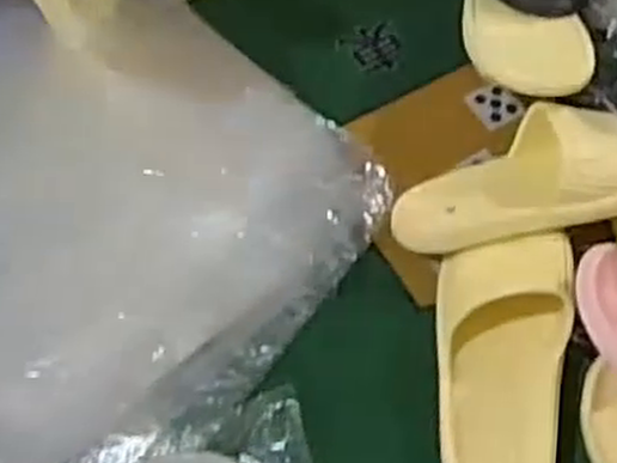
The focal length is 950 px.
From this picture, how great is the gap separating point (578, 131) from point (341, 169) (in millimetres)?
197

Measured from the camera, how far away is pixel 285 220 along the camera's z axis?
778mm

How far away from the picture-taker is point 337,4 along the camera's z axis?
3.013ft

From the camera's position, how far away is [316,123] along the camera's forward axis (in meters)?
0.819

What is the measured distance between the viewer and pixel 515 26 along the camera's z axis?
30.42 inches

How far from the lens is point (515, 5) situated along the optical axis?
0.806m

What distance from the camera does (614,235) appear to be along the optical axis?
2.496 ft

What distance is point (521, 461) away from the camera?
2.182 feet

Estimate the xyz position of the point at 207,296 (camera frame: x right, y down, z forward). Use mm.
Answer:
(-72, 48, 776)

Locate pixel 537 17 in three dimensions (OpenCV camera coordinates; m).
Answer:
(0.193, -0.181, 0.773)

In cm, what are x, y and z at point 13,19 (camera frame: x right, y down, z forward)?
(-24.4, -18.4, 86.5)

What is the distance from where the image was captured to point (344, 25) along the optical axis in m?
0.900

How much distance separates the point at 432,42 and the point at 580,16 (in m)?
0.142

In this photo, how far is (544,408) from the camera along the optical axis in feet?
2.212
